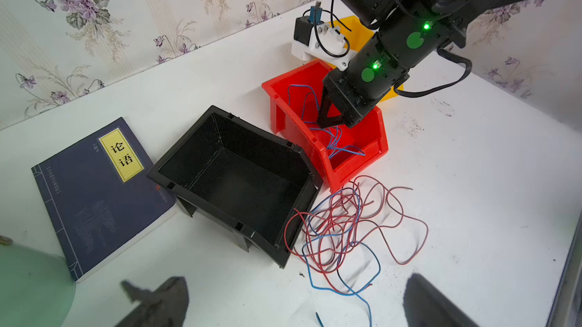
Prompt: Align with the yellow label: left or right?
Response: left

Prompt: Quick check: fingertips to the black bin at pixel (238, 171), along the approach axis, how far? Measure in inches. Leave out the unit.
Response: 9.7

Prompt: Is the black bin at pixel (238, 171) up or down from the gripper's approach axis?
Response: down

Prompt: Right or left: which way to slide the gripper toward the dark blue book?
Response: left

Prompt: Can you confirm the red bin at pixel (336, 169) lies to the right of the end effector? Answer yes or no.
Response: yes

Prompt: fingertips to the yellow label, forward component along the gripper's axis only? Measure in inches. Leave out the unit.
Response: 9.9

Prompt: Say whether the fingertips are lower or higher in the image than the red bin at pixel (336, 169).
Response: lower

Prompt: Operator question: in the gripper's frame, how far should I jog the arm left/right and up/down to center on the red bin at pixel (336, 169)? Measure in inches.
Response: 2.2 to the right, 3.1 down

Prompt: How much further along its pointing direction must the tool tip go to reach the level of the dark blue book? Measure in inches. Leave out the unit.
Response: 7.3

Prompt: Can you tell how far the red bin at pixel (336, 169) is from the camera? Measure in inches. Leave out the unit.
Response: 12.8

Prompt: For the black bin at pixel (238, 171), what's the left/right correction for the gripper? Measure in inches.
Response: 3.5 to the left

